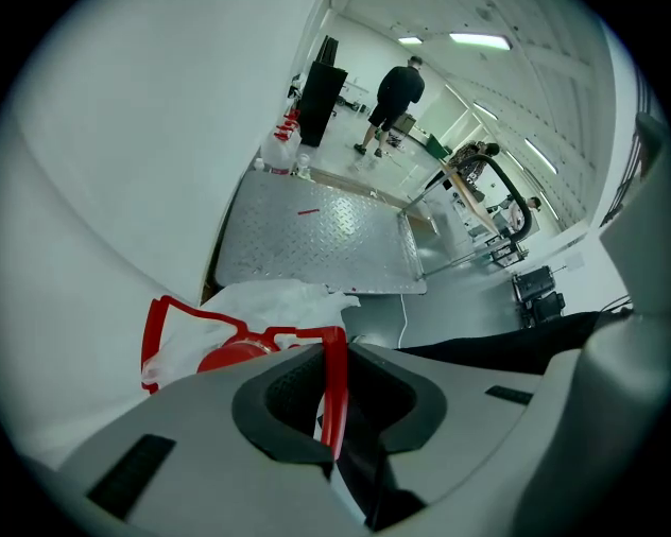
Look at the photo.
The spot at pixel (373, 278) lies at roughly 0.774m from the camera.
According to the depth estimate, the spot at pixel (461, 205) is 3.115m from the camera.
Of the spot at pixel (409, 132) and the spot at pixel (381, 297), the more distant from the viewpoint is the spot at pixel (409, 132).
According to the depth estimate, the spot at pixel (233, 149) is 0.524m from the camera.
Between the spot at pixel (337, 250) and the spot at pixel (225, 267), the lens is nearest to the spot at pixel (225, 267).
